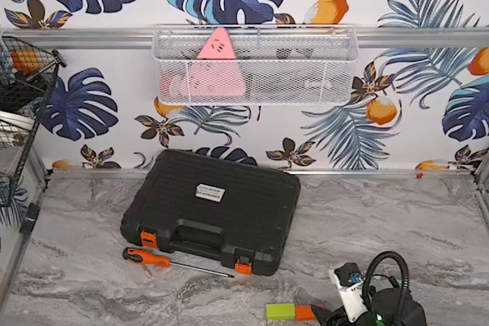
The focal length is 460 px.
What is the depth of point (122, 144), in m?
1.226
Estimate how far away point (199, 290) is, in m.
1.022
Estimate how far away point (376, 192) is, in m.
1.212
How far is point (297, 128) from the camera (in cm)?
117.8
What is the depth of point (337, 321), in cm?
74.9
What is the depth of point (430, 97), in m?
1.093
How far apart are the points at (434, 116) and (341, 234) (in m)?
0.373
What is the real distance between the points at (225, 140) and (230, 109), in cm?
9.5
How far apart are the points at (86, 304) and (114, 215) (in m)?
0.252
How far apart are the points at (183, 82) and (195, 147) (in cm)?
34.0
